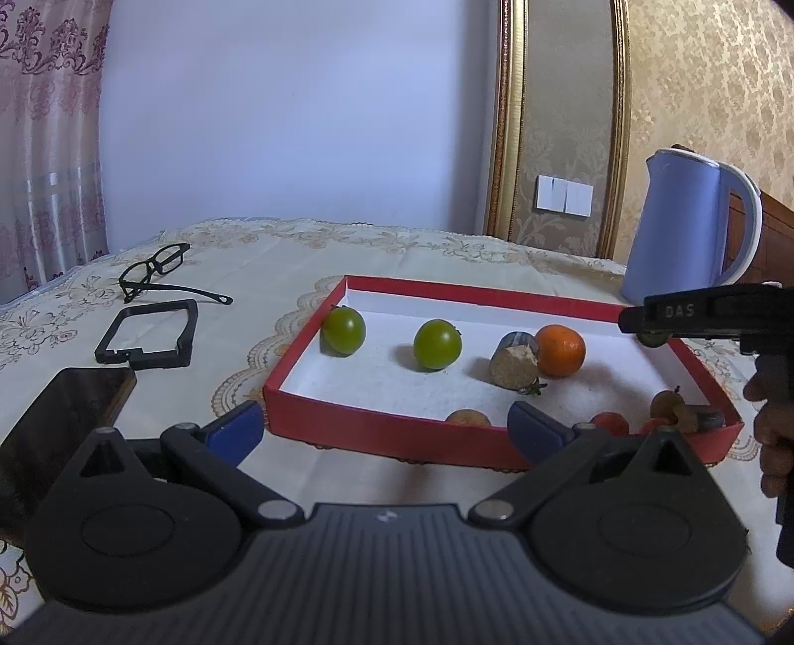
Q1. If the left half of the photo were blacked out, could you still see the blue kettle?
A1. Yes

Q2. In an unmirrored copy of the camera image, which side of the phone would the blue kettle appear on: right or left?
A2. Right

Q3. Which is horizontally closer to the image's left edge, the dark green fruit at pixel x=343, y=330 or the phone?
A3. The phone

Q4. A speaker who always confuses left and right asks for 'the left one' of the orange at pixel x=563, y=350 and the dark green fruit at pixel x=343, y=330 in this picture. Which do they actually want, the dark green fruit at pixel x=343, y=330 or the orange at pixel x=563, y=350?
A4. The orange

